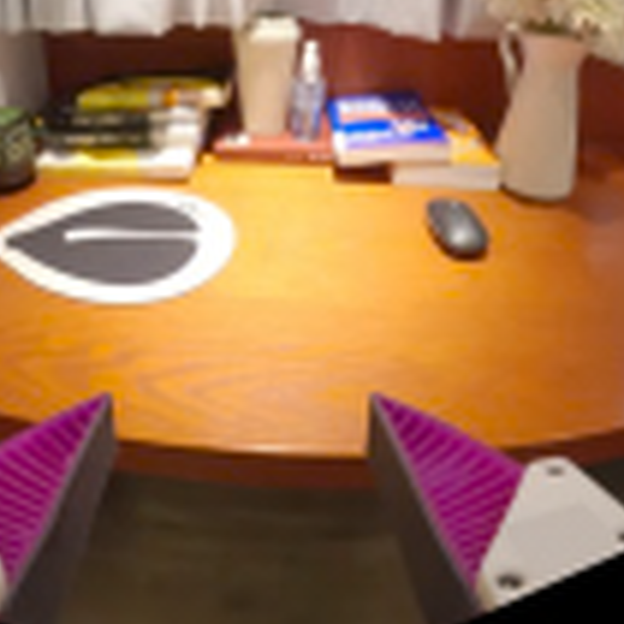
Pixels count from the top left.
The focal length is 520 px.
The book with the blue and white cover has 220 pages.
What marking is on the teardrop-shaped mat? It has a dark leaf-like shape with a white border and a white line running along its middle.
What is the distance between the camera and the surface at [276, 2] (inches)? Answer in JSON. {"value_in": 23.9}
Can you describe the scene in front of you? I'm facing a wooden desk with stacks of books, a tall pale container, a small clear bottle and a pale pitcher along the back. A computer mouse and a leaf-shaped mat lie on the open surface. My two gripper fingers, with ridged purple inner faces, are at the near edge.
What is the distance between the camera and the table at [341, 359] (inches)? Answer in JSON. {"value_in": 16.3}
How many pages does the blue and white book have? The blue and white book has 220 pages.
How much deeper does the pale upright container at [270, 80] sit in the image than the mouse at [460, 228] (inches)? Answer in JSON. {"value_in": 4.5}
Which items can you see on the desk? I can see books, a computer mouse, a pale pitcher, a tall pale container, a small clear bottle, a leaf-shaped mat and a dark object at the left edge.
